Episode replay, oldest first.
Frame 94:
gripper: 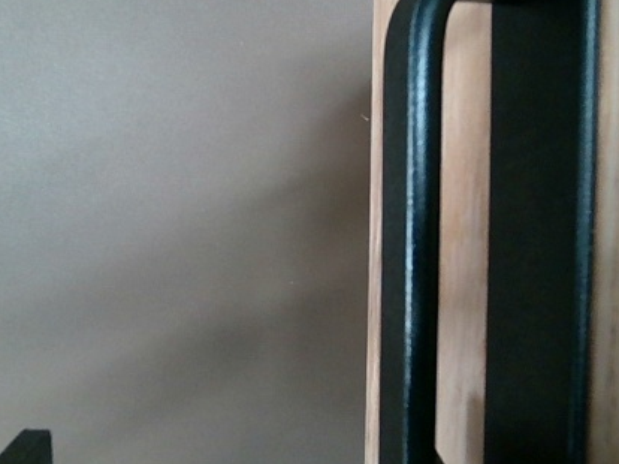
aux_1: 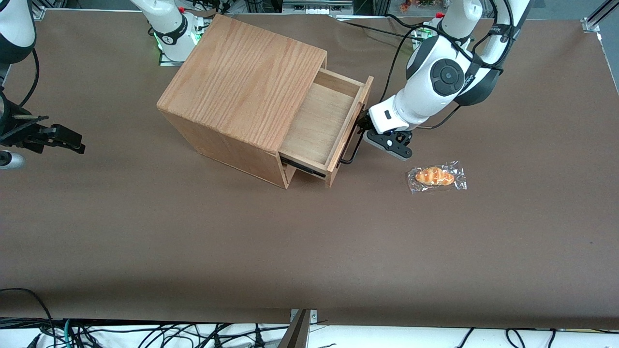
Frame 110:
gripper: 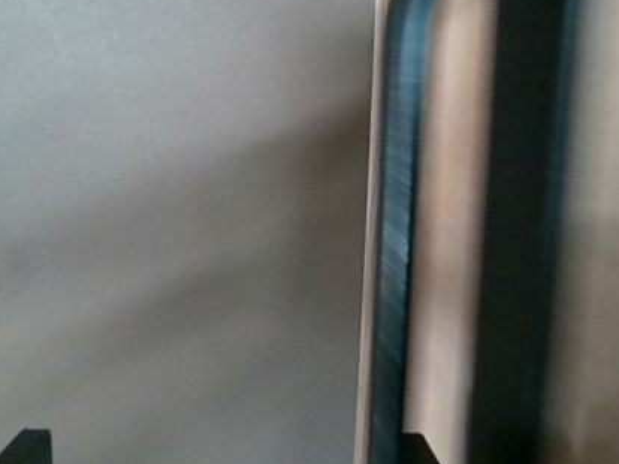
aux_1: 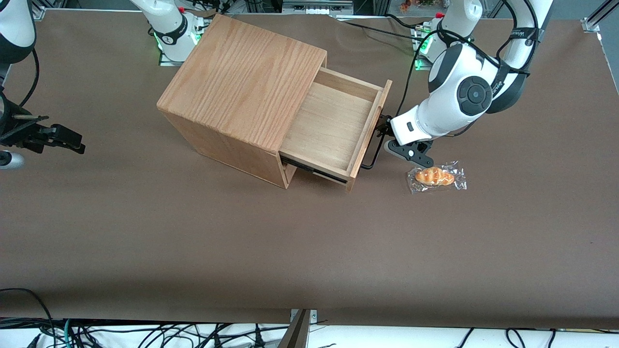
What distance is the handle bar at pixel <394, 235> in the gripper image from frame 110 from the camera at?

11.4 cm

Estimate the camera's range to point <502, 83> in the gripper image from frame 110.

12.7 cm

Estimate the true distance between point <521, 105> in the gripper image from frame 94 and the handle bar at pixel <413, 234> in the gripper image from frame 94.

4.3 cm

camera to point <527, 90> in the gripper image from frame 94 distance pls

12.1 cm

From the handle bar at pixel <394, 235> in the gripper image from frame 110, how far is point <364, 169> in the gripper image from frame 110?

26.2 cm

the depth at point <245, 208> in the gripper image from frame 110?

35.3 cm

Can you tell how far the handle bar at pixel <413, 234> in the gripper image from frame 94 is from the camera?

10.2 cm

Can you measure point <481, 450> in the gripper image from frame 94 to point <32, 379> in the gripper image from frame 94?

27.1 cm

